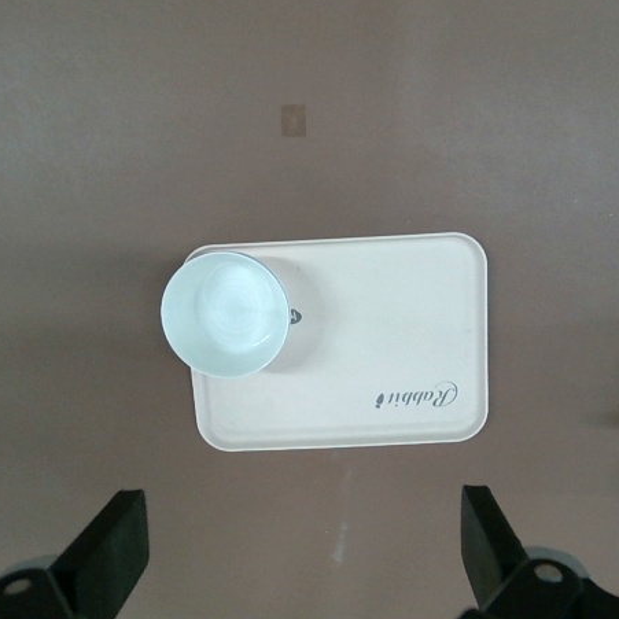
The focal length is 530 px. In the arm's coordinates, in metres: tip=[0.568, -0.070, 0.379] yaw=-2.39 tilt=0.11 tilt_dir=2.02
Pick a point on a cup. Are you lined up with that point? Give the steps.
Cup: pixel (224, 312)
Where the gripper would land: (342, 284)
Error right in the picture ≈ -0.119 m
Error up in the picture ≈ -0.024 m
Picture right, in the arm's axes = (cos(yaw), sin(yaw)) = (cos(-2.39), sin(-2.39)) = (-0.731, -0.683)
Picture up, in the arm's axes = (-sin(yaw), cos(yaw)) = (0.683, -0.731)
Move = error right × picture right + error up × picture up = -0.119 × (-0.731, -0.683) + (-0.024) × (0.683, -0.731) = (0.071, 0.099) m
Target = tip + move = (0.568, -0.070) + (0.071, 0.099) = (0.639, 0.029) m
Distance to move = √(0.071² + 0.099²) = 0.122 m
Lined up (within 0.02 m)? 0.122 ≥ 0.02, so no
